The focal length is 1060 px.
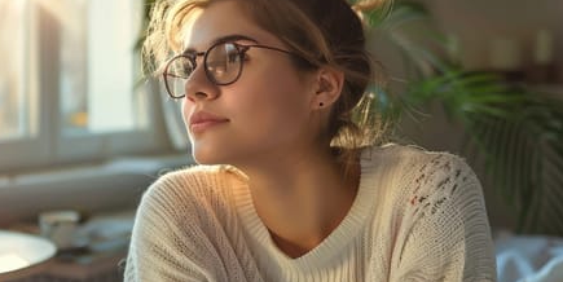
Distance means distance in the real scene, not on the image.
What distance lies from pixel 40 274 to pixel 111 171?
18.5 inches

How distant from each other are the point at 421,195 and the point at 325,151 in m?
0.19

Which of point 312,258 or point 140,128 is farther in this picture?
point 140,128

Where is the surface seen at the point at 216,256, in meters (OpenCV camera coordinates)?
(-0.10, 0.17, 1.57)

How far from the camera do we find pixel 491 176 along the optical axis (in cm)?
354

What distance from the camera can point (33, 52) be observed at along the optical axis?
2859mm

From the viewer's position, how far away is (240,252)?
1.61m

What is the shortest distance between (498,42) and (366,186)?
2.15 metres

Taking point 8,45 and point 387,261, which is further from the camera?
point 8,45

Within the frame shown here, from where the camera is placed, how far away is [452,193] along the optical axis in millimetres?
1529

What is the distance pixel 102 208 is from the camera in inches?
116

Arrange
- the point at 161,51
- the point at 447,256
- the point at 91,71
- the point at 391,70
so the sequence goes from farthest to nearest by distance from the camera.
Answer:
1. the point at 391,70
2. the point at 91,71
3. the point at 161,51
4. the point at 447,256

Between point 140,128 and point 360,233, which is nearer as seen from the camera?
point 360,233

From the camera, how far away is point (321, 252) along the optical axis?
5.17ft

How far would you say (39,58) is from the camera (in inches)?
113

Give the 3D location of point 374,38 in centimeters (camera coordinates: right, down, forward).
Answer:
(31, -35, 362)

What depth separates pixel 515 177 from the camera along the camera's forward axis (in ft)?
11.1

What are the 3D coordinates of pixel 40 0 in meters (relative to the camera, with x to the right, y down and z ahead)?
(-0.65, -0.38, 2.84)

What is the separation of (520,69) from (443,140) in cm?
36

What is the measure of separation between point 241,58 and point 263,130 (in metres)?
0.11

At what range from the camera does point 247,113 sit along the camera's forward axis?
1.50 metres

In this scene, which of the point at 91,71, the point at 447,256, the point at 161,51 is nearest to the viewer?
the point at 447,256

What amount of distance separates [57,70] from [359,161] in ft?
4.82
